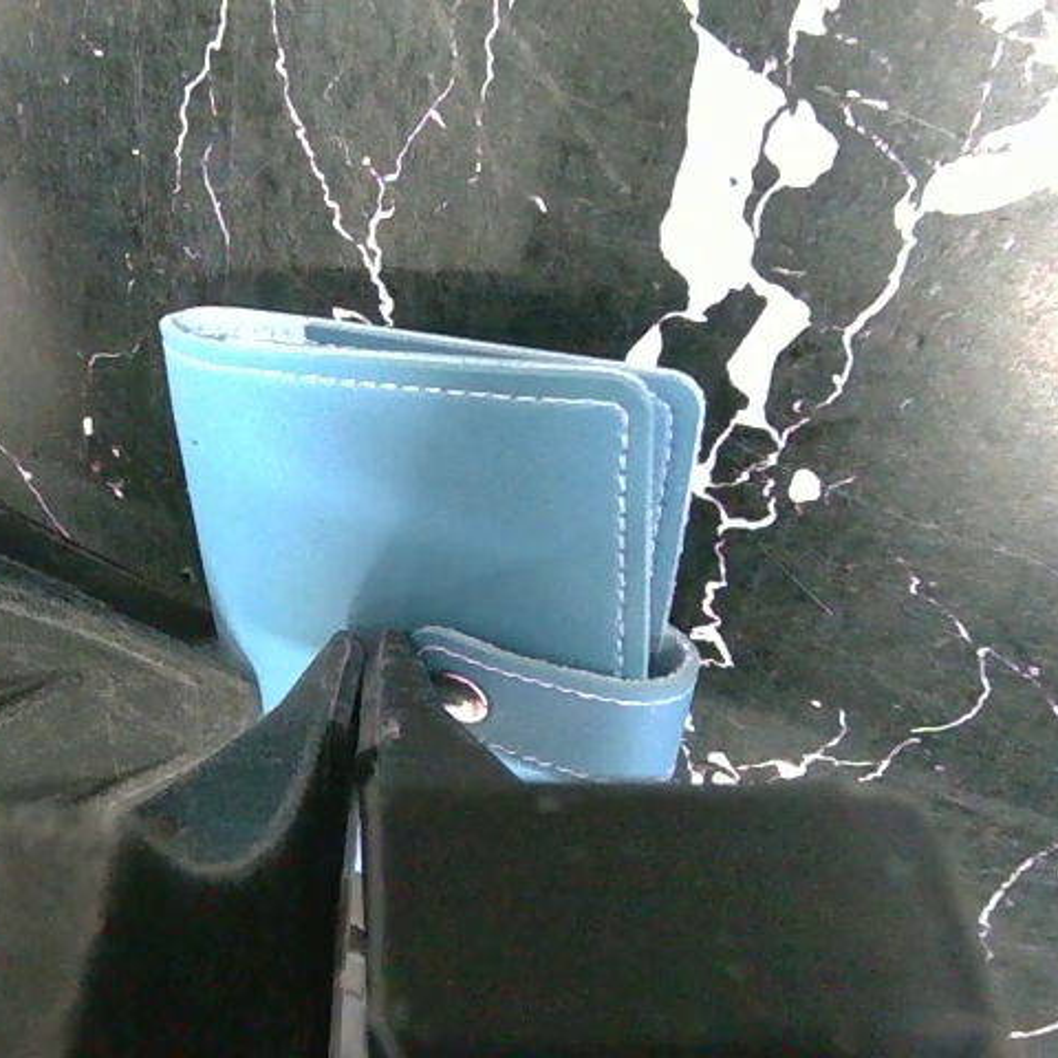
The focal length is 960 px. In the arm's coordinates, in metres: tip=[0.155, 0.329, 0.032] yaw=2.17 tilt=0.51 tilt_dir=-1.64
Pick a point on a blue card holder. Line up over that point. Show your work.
Blue card holder: at (441, 479)
Going straight down, the gripper lands at: (410, 589)
Offset right in the image ≈ 0.011 m
Offset up in the image ≈ 0.032 m
Image right, in the arm's axes = (cos(yaw), sin(yaw)) = (cos(2.17), sin(2.17)) = (-0.564, 0.826)
Image up, in the arm's axes = (-sin(yaw), cos(yaw)) = (-0.826, -0.564)
Move = offset right × image right + offset up × image up = 0.011 × (-0.564, 0.826) + 0.032 × (-0.826, -0.564) = (-0.033, -0.009) m
Target = tip + move = (0.155, 0.329) + (-0.033, -0.009) = (0.122, 0.320) m
Length of the move = √((-0.033)² + (-0.009)²) = 0.034 m
Lined up before the move (within 0.02 m)? 0.034 ≥ 0.02, so no
